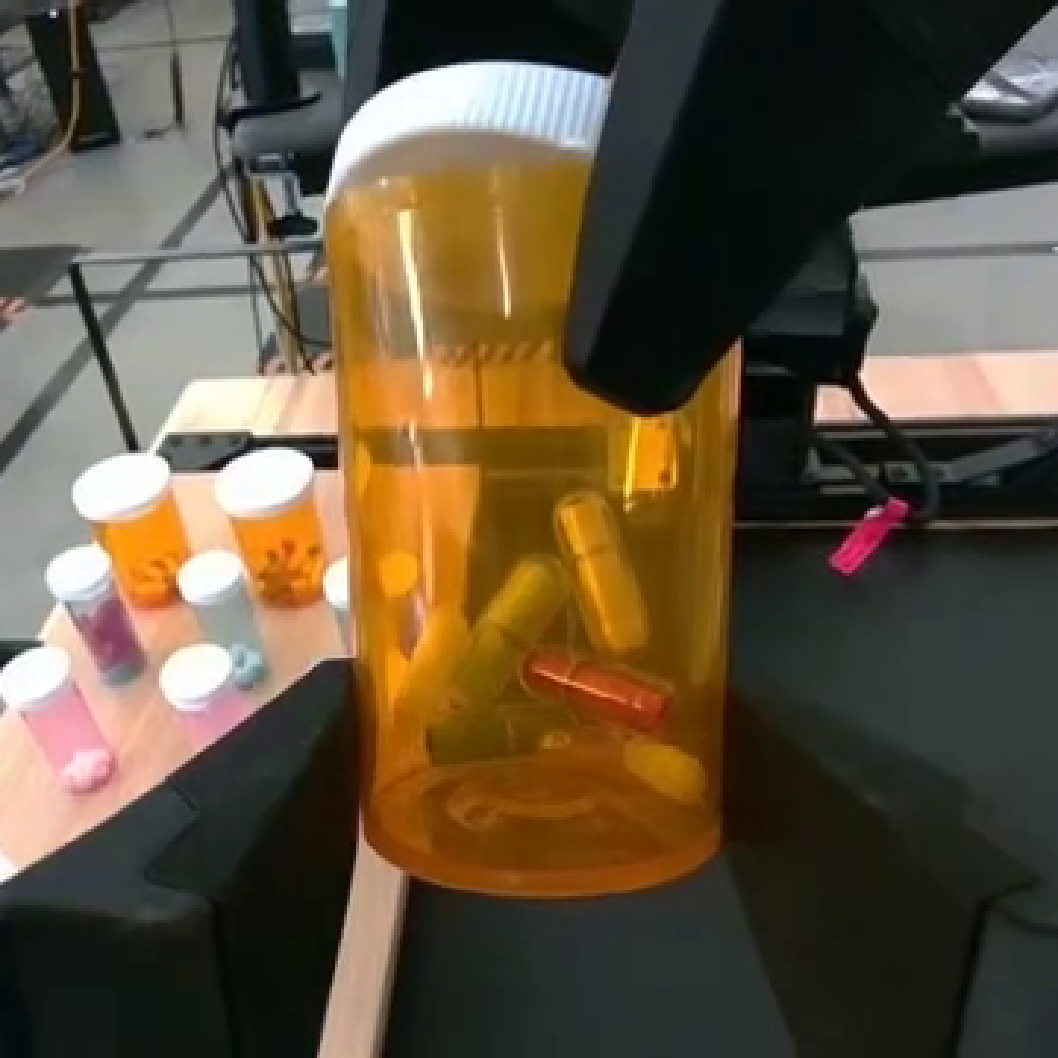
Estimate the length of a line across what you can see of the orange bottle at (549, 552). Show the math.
Real span ≈ 7.7 cm
Endpoints: (518, 62), (571, 895)
Span in pixels = √((571 − 518)² + (895 − 62)²) = 835 px
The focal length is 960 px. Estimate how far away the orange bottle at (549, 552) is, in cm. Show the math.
Distance = focal length × real span ÷ span in pixels = 960 × 7.7 ÷ 835 = 8.9 cm
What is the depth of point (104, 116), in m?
4.042
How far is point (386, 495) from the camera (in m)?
0.093
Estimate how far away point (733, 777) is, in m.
0.095
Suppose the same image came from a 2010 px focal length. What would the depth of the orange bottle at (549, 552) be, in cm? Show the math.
Distance = focal length × real span ÷ span in pixels = 2010 × 7.7 ÷ 835 = 18.5 cm
